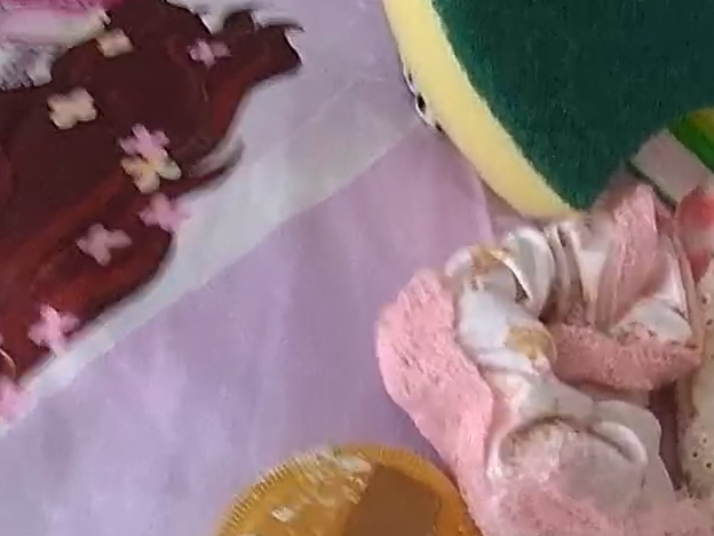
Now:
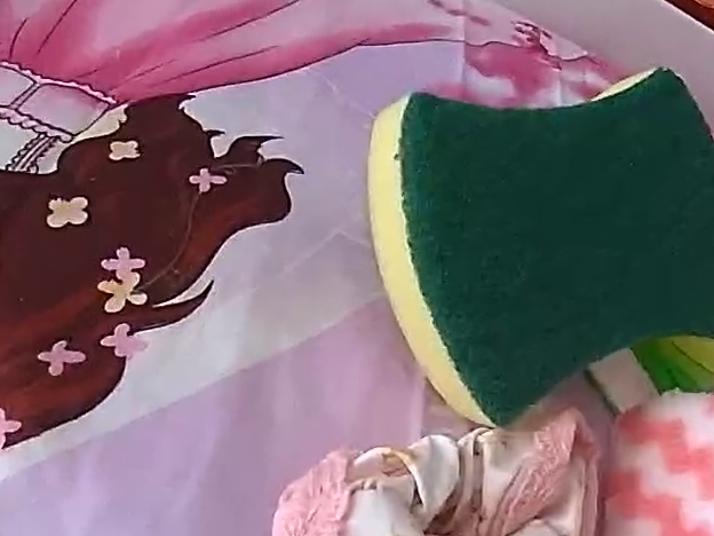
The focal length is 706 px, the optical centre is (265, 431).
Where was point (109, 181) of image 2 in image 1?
[107, 77]
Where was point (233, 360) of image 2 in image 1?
[285, 209]
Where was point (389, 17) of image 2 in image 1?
out of view
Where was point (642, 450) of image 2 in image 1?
[711, 230]
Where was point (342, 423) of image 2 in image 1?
[417, 248]
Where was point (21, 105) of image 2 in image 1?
out of view
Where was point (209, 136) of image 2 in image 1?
[199, 16]
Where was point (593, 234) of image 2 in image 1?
[622, 11]
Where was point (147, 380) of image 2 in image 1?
[200, 246]
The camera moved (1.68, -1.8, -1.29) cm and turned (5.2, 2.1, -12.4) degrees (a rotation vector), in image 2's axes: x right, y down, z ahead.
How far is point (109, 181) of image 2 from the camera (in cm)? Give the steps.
Match in image 1: (107, 77)
Lens distortion: too large to triangulate
Depth by eye ≈ 20.1 cm
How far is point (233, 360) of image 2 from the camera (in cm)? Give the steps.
Match in image 1: (285, 209)
Lens distortion: too large to triangulate
Depth by eye ≈ 17.9 cm
